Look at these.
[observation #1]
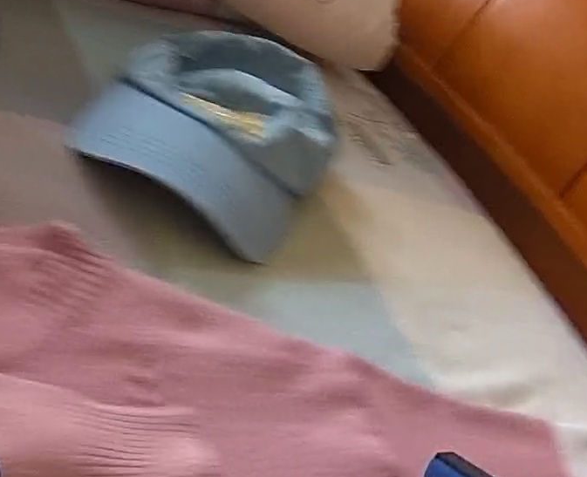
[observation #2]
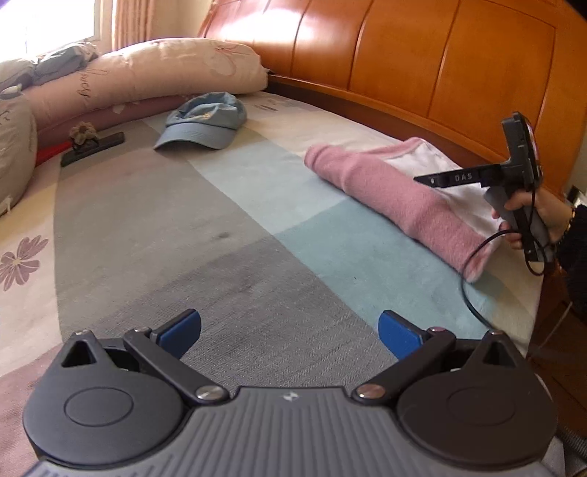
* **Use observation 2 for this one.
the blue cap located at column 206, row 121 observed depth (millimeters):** 469
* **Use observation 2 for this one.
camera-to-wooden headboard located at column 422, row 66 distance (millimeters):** 496
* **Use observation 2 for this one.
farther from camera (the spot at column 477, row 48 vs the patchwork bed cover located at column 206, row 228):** spot at column 477, row 48
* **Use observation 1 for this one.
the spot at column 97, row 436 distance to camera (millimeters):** 218
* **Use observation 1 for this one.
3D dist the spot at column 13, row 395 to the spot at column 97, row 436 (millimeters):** 34
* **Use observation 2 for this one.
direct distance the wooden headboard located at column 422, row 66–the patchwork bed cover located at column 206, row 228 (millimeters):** 618
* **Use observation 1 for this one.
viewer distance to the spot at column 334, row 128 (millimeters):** 515
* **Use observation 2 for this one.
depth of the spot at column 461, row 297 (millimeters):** 240
